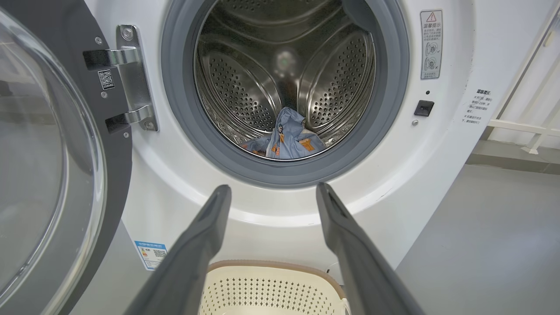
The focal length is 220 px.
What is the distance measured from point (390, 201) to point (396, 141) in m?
0.104

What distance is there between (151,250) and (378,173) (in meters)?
0.464

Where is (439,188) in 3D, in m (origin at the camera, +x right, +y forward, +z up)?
(0.255, 0.331, -0.057)

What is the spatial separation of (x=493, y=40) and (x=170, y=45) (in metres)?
0.368

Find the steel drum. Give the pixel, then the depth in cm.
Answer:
[245, 87], 57.0 cm

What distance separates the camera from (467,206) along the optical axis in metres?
0.797

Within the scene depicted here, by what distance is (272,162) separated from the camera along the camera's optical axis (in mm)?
391

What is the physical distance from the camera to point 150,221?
15.24 inches

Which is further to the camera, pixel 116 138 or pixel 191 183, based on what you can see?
pixel 191 183

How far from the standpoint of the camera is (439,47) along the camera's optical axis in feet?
0.800

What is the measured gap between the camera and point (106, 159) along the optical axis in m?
0.239

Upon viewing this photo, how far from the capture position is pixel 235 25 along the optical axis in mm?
509

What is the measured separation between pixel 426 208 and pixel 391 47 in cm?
27.0

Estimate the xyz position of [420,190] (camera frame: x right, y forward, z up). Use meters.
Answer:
(0.225, 0.334, -0.061)

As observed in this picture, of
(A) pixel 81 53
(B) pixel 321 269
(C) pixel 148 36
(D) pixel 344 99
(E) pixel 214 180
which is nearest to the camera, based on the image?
(A) pixel 81 53

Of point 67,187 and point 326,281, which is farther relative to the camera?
point 326,281

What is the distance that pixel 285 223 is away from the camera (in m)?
0.389

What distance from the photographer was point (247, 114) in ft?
1.984
